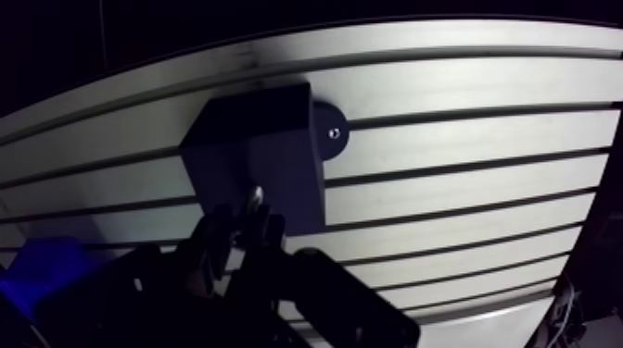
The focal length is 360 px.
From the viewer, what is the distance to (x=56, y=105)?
241mm

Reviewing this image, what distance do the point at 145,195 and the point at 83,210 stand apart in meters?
0.092

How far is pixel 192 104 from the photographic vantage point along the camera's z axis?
24.7cm

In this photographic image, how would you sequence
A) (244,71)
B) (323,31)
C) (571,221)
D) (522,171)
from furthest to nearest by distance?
(571,221) > (522,171) > (244,71) > (323,31)

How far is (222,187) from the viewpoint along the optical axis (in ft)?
0.671

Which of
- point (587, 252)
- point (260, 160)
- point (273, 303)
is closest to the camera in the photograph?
point (273, 303)

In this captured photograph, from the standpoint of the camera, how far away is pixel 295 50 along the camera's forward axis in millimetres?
224

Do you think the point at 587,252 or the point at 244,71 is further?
the point at 587,252

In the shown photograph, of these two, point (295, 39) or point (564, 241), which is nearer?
point (295, 39)

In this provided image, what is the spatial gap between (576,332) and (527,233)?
2.457 metres

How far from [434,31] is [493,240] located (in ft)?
0.759

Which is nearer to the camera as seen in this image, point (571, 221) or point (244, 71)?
point (244, 71)

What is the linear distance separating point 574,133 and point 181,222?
373 mm

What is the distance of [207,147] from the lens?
0.620 feet

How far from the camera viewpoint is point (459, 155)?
0.885ft

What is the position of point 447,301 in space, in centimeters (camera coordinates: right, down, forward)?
(16.9, 14.3, 39.0)

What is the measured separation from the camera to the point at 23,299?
314mm

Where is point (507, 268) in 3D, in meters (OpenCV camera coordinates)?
(0.234, 0.100, 0.360)

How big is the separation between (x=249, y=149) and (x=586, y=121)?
0.291m

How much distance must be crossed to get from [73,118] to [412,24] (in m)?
0.282

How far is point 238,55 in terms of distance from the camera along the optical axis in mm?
226

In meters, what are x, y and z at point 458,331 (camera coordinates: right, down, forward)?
(0.205, 0.202, 0.422)

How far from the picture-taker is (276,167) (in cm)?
19.7
